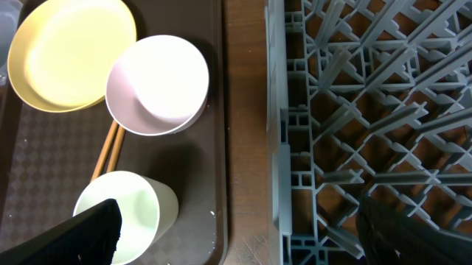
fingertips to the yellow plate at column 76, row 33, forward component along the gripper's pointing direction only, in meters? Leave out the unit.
0.30
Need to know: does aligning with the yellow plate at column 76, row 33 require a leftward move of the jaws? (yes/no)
yes
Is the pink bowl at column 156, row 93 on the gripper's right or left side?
left
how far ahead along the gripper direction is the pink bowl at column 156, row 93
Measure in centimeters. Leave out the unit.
22
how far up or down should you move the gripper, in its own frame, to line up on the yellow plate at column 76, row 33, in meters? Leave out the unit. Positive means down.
-0.06
